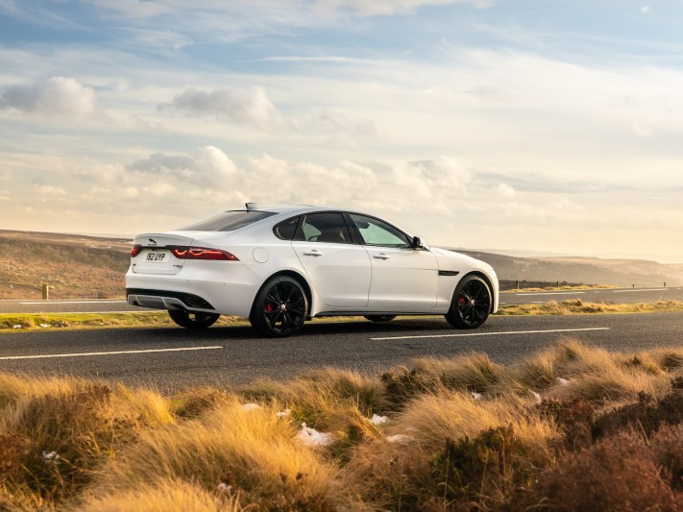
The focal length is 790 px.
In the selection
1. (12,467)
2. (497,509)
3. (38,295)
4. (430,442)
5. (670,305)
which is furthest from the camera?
(38,295)

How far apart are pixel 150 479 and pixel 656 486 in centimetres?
223

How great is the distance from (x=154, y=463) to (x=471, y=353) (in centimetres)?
569

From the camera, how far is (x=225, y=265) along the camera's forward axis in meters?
9.78

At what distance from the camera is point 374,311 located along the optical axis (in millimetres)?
11266

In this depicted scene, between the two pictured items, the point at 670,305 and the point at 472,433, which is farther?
the point at 670,305

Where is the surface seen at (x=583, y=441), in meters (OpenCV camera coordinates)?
(1.27, 0.97, 4.11)

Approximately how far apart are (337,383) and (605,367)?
2531 mm

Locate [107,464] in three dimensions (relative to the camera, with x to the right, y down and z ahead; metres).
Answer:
(-1.17, 1.04, 4.00)

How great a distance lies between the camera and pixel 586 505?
9.29 ft

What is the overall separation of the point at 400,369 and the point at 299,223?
3793mm

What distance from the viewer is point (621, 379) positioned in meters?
6.44

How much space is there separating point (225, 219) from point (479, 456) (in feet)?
24.9

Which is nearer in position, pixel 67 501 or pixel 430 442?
pixel 67 501

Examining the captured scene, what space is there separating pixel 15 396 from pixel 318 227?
5890mm

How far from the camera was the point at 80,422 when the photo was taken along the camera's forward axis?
15.2ft

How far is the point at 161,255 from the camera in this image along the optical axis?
1013 cm

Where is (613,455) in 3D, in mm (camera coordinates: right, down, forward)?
(1076, 791, 3106)

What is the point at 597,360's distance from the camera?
7.75 m

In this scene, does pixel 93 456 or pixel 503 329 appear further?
pixel 503 329

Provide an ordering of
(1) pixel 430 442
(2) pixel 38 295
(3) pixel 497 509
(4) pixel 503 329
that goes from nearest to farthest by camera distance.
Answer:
(3) pixel 497 509 → (1) pixel 430 442 → (4) pixel 503 329 → (2) pixel 38 295

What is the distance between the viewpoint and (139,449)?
13.3 ft

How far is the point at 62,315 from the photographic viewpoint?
13.9 metres
